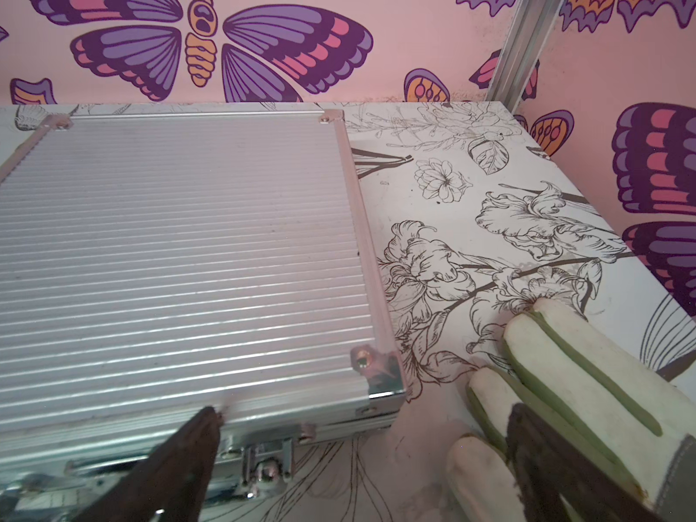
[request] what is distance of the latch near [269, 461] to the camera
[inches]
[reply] It's roughly 4.5 in from the lens.
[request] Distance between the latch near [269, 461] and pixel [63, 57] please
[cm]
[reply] Straight line: 47.4 cm.
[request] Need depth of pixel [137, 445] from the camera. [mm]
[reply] Its depth is about 101 mm.
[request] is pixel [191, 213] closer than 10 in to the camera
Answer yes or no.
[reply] yes
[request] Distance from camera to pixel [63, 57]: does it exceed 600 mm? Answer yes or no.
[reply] no
